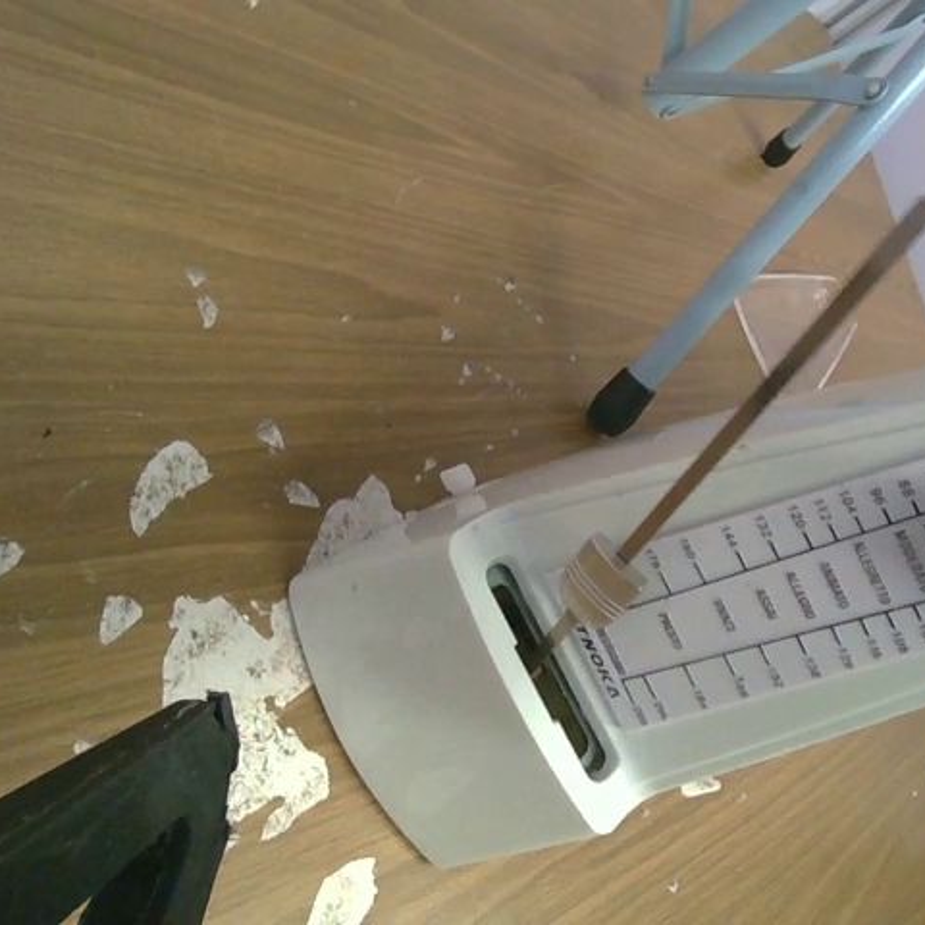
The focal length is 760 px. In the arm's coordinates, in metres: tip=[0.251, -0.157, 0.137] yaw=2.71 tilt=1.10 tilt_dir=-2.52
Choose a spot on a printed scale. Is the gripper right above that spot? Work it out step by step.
Printed scale: at (818, 602)
Where the gripper would land: (208, 783)
Error right in the picture ≈ 0.075 m
Error up in the picture ≈ 0.033 m
Picture right, in the arm's axes = (cos(yaw), sin(yaw)) = (cos(2.71), sin(2.71)) = (-0.908, 0.418)
Picture up, in the arm's axes = (-sin(yaw), cos(yaw)) = (-0.418, -0.908)
Move = error right · picture right + error up · picture up = 0.075 · (-0.908, 0.418) + 0.033 · (-0.418, -0.908) = (-0.082, 0.001) m
New position = tip + move = (0.251, -0.157) + (-0.082, 0.001) = (0.169, -0.156) m
Distance to move = √((-0.082)² + 0.001²) = 0.082 m
Lined up (within 0.02 m)? 0.082 ≥ 0.02, so no
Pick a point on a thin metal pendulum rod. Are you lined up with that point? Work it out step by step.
Thin metal pendulum rod: at (544, 650)
Where the gripper would land: (208, 783)
Error right in the picture ≈ 0.047 m
Error up in the picture ≈ 0.028 m
Picture right, in the arm's axes = (cos(yaw), sin(yaw)) = (cos(2.71), sin(2.71)) = (-0.908, 0.418)
Picture up, in the arm's axes = (-sin(yaw), cos(yaw)) = (-0.418, -0.908)
Move = error right · picture right + error up · picture up = 0.047 · (-0.908, 0.418) + 0.028 · (-0.418, -0.908) = (-0.054, -0.006) m
New position = tip + move = (0.251, -0.157) + (-0.054, -0.006) = (0.197, -0.163) m
Distance to move = √((-0.054)² + (-0.006)²) = 0.054 m
Lined up (within 0.02 m)? 0.054 ≥ 0.02, so no
